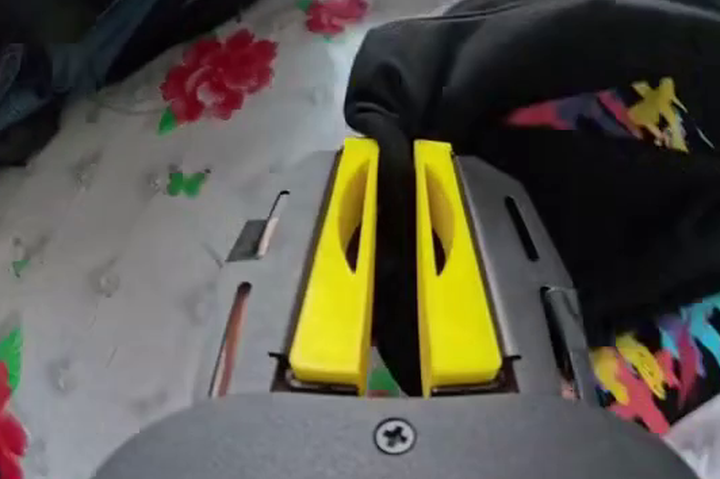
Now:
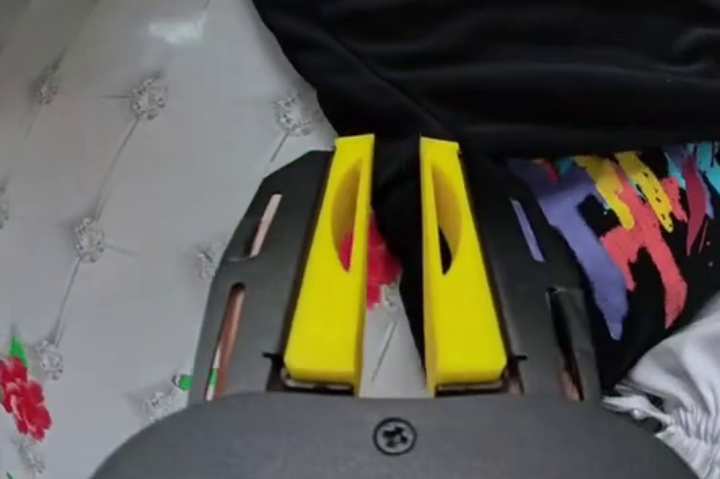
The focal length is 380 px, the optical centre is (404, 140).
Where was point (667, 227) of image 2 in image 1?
[660, 396]
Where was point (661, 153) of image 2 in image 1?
[655, 328]
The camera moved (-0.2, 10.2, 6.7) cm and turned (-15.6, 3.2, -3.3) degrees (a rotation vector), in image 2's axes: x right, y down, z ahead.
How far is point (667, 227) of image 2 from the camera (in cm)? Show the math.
Same point in image 1: (660, 396)
Lens distortion: too large to triangulate
Depth by eye: about 26.2 cm
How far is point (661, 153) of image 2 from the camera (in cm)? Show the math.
Same point in image 1: (655, 328)
Lens distortion: too large to triangulate
Depth by eye: about 28.8 cm
